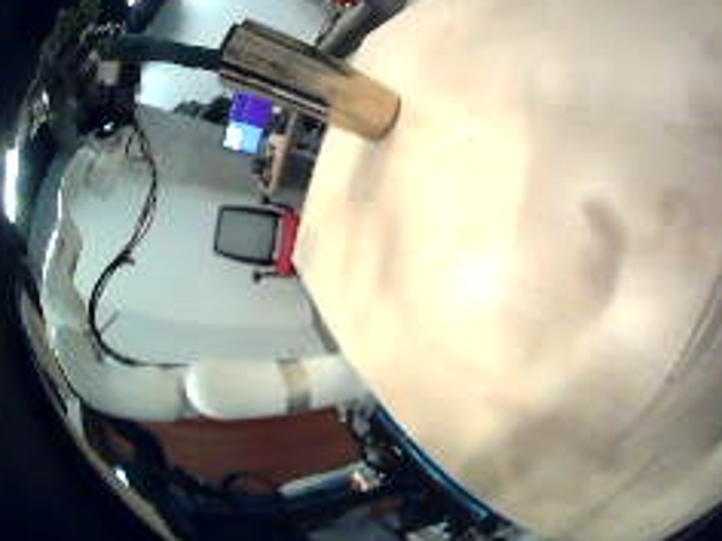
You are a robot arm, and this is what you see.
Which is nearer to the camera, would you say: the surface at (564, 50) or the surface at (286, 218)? surface at (564, 50)
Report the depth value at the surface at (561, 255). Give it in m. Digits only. 0.13
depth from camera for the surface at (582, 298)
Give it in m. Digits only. 0.12
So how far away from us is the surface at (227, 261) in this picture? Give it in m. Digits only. 2.07
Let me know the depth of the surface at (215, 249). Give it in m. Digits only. 1.88
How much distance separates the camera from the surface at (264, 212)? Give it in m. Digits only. 1.93
